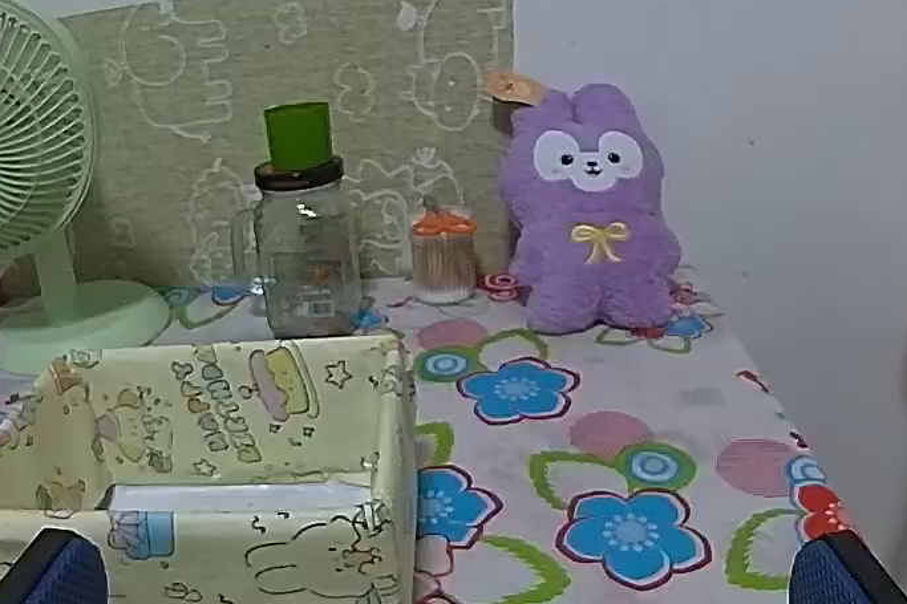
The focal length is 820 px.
object width the purple plush (cm): 12.0
lens-to-green lid distance (cm): 61.2
the purple plush depth from viewpoint (cm): 63.2
